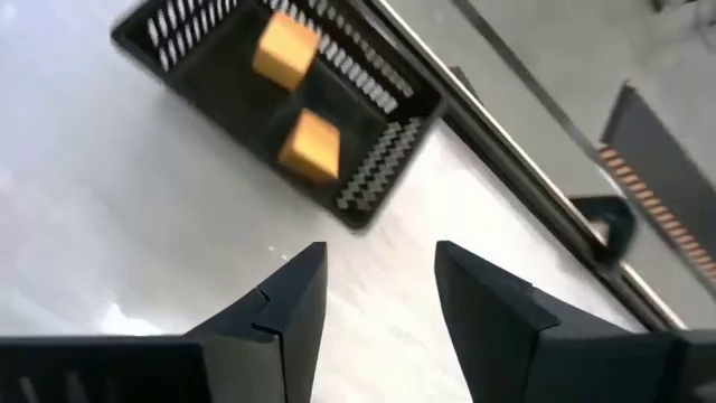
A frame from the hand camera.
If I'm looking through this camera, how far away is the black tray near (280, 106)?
About 24.1 centimeters.
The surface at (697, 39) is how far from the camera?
About 227.5 centimeters.
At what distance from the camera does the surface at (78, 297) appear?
About 18.9 centimeters.
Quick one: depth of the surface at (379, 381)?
About 25.0 centimeters.
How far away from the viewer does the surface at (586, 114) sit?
About 173.8 centimeters.
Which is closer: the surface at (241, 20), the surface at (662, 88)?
The surface at (241, 20).
